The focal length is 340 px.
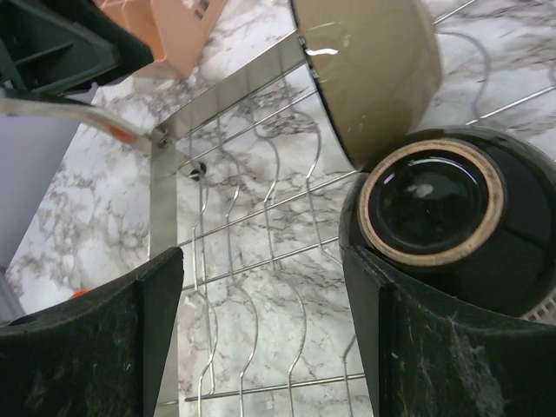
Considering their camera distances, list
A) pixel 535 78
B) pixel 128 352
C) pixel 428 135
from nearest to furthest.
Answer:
pixel 128 352 < pixel 428 135 < pixel 535 78

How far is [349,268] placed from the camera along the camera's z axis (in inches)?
5.47

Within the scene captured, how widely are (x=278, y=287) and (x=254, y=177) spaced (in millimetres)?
116

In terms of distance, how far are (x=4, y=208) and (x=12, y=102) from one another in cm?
52.4

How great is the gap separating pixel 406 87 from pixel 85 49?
0.708 feet

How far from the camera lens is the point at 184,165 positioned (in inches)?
16.33

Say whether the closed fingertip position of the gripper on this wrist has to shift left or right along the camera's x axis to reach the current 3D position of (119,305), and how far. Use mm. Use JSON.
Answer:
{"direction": "left", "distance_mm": 34}

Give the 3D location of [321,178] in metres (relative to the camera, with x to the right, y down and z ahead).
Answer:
(0.037, -0.028, 0.299)

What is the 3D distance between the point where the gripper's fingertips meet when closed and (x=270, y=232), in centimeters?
16.2

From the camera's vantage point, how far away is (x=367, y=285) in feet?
0.373

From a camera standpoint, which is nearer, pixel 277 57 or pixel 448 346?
pixel 448 346

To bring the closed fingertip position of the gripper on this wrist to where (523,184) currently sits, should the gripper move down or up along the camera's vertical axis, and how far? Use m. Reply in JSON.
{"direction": "up", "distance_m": 0.028}

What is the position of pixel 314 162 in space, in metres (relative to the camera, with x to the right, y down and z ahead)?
(0.032, -0.043, 0.308)

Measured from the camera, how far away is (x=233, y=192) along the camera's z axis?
35.5 centimetres

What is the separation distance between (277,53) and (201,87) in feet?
0.673

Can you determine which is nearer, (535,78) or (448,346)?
(448,346)

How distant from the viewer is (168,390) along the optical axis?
0.274 metres

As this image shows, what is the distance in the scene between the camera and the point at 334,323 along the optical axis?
252mm

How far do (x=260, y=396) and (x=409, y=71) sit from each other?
0.249 metres

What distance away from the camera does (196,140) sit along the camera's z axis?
423 millimetres

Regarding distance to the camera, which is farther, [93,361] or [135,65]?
[135,65]

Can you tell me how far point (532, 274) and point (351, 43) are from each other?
4.76 inches

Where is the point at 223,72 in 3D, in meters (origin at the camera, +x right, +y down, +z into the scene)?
(-0.072, -0.176, 0.436)

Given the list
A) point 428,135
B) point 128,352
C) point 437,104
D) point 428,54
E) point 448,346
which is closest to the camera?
point 448,346

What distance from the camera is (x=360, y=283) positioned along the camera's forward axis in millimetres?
122

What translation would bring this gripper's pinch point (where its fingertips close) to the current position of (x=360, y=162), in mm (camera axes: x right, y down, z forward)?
(52, -45, 42)

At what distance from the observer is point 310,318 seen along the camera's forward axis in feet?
0.863
